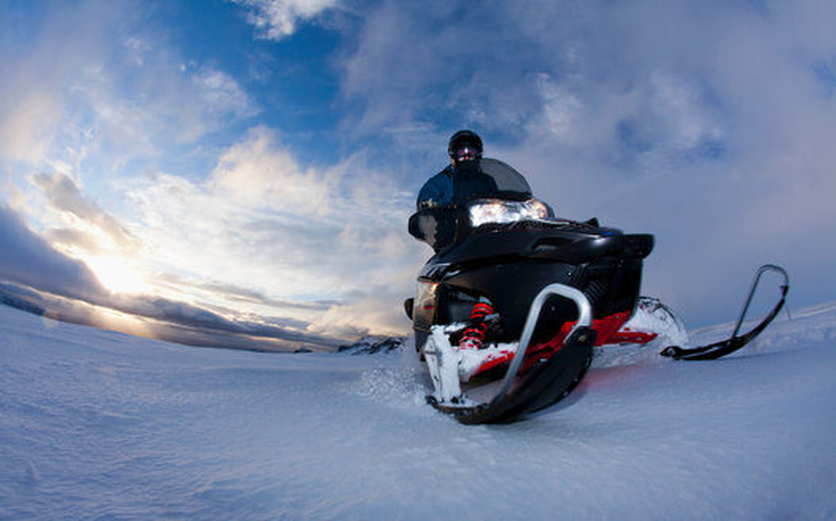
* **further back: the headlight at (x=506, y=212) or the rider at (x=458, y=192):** rider
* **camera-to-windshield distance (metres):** 2.09
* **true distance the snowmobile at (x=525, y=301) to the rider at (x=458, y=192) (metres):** 0.85
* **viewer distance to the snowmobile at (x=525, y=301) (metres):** 1.40
